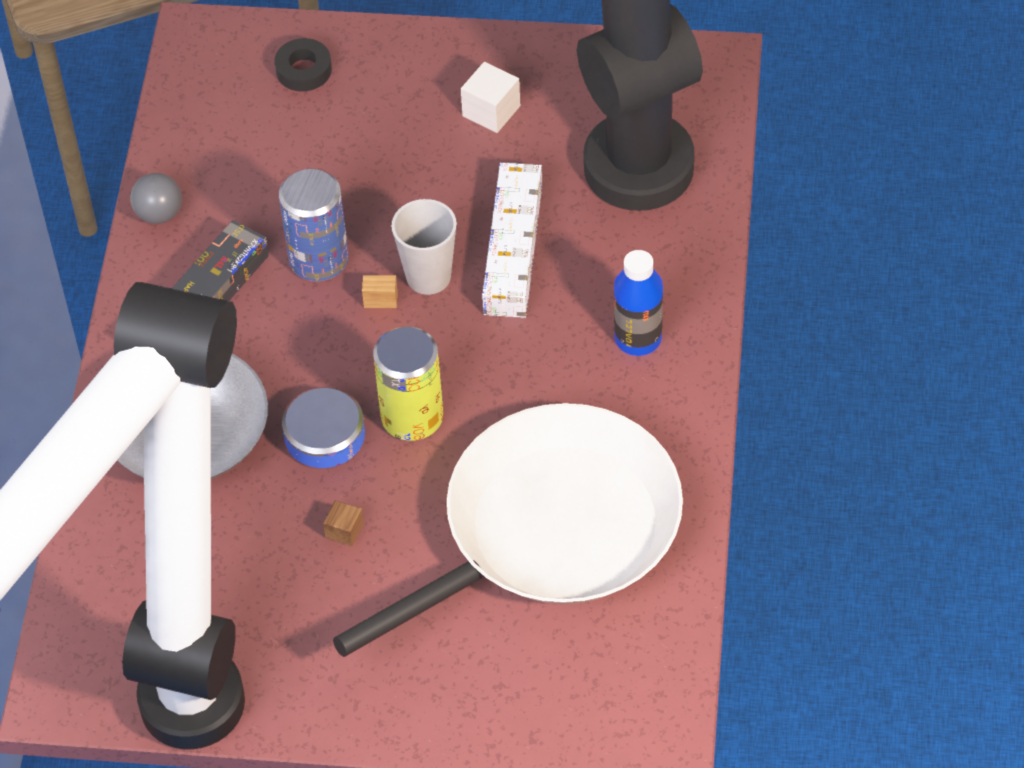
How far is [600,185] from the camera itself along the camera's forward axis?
327.6cm

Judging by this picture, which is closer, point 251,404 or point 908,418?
point 251,404

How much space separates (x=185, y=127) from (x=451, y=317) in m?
0.412

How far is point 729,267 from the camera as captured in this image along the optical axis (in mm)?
3239

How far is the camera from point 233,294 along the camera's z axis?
3.235m

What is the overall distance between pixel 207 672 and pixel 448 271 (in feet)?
1.983

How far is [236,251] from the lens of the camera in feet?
10.592

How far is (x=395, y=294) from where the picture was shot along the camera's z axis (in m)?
3.206

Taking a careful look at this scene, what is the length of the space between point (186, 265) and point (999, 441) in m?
1.408

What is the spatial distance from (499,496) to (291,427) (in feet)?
0.752

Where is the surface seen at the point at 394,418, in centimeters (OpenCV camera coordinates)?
(-12.2, 3.6, 308.9)

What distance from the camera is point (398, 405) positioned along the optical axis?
3.065m

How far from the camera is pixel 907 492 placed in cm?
414.0

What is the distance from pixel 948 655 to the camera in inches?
157.02

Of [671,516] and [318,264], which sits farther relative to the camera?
[318,264]

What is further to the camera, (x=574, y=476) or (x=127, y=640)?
(x=574, y=476)

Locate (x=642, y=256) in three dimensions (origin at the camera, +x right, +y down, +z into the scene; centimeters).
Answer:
(13.6, -13.3, 308.5)
